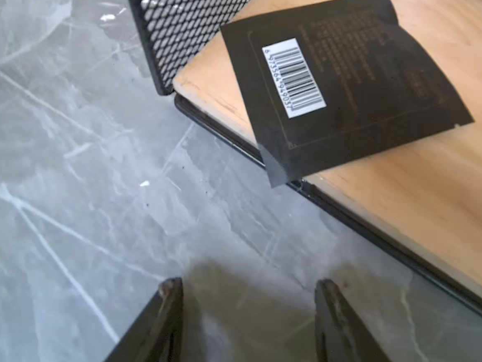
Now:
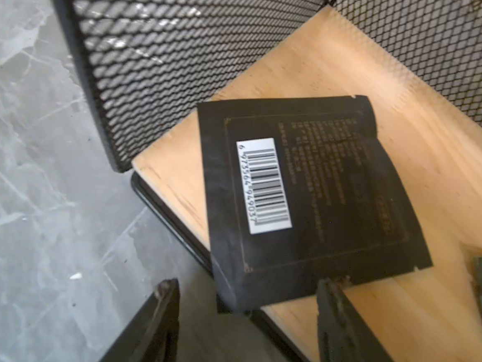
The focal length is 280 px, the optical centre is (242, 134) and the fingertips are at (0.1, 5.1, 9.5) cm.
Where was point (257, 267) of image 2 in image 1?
[301, 143]
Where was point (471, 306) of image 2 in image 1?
out of view
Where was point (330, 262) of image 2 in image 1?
[369, 130]
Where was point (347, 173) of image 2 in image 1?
[372, 54]
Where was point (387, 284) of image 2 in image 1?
[428, 143]
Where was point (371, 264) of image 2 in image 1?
[409, 128]
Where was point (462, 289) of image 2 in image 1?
out of view
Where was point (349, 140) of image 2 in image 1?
[369, 26]
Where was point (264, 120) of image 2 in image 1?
[284, 26]
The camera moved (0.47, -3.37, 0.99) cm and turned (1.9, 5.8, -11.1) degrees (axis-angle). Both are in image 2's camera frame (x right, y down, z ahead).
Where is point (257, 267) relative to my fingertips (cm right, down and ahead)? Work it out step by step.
Match in image 1: (301, 143)
Lens distortion: small, but non-square pixels can throw off triangulation
Depth ≈ 10.0 cm
Right of the camera ≈ 0.6 cm
Down from the camera ≈ 4.4 cm
Offset = (right, down, depth) − fingertips = (0.6, 4.4, 10.0) − (0.1, 5.1, 9.5) = (0.5, -0.7, 0.5) cm
Would the fingertips close on that exact spot? maybe
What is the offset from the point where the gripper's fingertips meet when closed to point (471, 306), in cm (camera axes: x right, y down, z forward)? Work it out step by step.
Match in image 1: out of view, so can't triangulate
Depth ≈ 11.4 cm
Right of the camera ≈ 9.3 cm
Down from the camera ≈ 6.6 cm
Offset = (right, down, depth) − fingertips = (9.3, 6.6, 11.4) − (0.1, 5.1, 9.5) = (9.2, 1.5, 1.9) cm
Would the fingertips close on that exact spot? no
